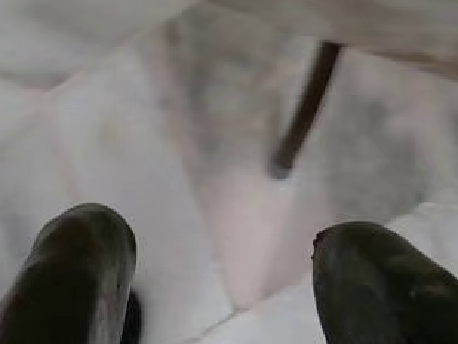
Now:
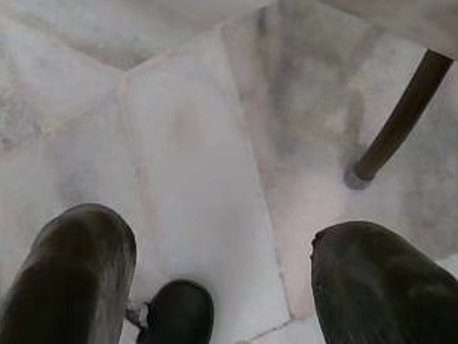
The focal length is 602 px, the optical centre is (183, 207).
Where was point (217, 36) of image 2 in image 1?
[130, 50]
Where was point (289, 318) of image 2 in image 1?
[233, 310]
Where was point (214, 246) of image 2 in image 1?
[153, 251]
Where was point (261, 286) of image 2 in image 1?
[203, 283]
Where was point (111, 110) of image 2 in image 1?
[38, 131]
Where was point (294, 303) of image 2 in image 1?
[236, 295]
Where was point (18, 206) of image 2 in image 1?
out of view
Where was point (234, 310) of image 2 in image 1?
[181, 310]
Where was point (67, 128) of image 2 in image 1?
out of view
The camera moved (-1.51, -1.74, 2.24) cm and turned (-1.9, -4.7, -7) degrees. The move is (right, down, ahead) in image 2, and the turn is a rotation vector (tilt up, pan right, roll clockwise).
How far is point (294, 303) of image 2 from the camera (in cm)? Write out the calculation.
Same point in image 1: (236, 295)
Lens distortion: small
Without the rotation = (236, 295) rotated by (1.9, 4.7, 7) degrees = (276, 284)
Shift in y = 284 - 303 = -19 px
Pixels from centre = 284 - 207 = 77 px
Depth = (focal length * move down - pixels from centre * move ahead) / shift = (602 * (-1.74) - 77 * 2.24) / (-19) = (-1047.48 - 172.48) / (-19) = -1219.96 / (-19) = 64.2 cm
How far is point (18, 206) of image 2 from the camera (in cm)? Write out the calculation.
Same point in image 1: out of view, so can't triangulate
Depth by eye ≈ 66.1 cm
